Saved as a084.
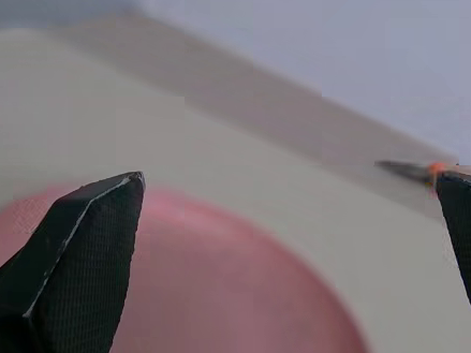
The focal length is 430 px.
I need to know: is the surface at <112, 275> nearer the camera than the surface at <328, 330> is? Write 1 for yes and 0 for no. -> 1
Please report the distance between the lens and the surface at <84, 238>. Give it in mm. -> 71 millimetres
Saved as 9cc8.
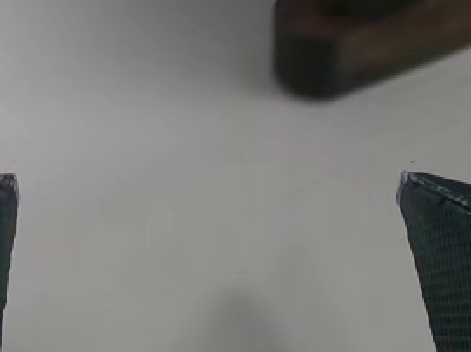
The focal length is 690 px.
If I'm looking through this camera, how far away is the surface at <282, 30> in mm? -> 159 millimetres
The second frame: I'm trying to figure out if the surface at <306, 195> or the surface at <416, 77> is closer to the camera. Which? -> the surface at <306, 195>
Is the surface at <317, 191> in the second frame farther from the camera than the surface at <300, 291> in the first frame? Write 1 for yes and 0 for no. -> 0
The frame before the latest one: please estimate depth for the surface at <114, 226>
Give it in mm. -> 84 millimetres
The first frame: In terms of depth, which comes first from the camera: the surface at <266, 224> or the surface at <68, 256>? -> the surface at <68, 256>
